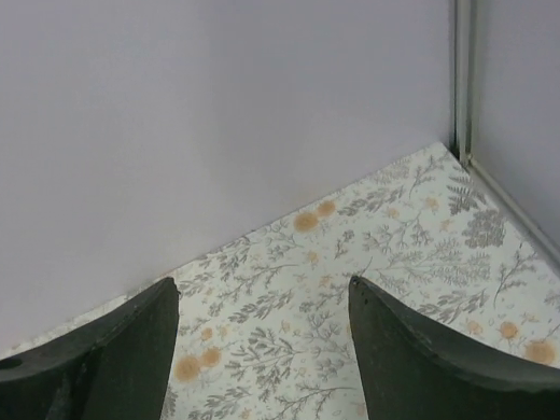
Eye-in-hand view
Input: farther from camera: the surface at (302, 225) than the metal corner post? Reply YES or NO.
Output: YES
